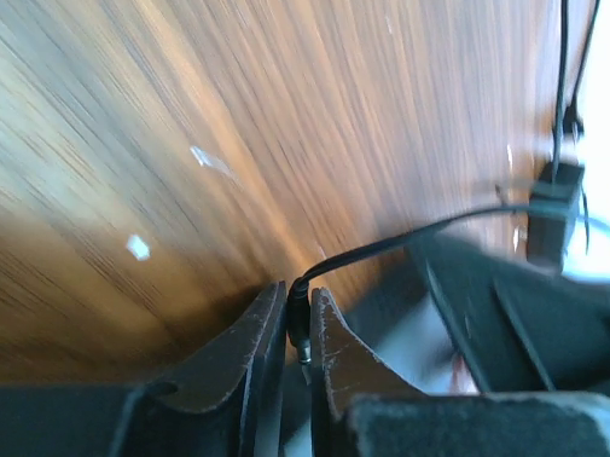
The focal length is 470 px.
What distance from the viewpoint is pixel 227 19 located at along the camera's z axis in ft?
0.36

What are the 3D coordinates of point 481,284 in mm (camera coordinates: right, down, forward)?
(67, 21, 177)

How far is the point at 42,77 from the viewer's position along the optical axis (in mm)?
83

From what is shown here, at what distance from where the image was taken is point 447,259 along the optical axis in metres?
0.18

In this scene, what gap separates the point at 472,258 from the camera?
177 millimetres

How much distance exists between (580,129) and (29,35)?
0.48 meters

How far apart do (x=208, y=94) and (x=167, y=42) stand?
1.6 centimetres

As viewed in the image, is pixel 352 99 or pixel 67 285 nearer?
pixel 67 285

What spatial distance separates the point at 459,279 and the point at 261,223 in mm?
85

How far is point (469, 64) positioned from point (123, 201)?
197 millimetres

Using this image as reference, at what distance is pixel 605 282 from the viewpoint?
0.633 ft

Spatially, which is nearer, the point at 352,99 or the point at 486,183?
the point at 352,99

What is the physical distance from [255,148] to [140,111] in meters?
0.04

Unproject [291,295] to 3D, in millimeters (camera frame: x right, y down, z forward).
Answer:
(-4, 21, 149)

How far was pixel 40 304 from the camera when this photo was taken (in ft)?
0.30

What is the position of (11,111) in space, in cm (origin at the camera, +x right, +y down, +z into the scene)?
(-4.9, -2.0, 8.0)

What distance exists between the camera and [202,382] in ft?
0.26

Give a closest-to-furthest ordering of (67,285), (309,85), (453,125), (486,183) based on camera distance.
(67,285) < (309,85) < (453,125) < (486,183)

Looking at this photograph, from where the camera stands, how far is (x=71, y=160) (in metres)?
0.09

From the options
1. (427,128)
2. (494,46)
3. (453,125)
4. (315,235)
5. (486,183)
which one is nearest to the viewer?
(315,235)

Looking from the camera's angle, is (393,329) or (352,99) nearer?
(352,99)

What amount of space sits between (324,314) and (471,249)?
0.286 ft

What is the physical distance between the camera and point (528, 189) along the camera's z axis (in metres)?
0.42
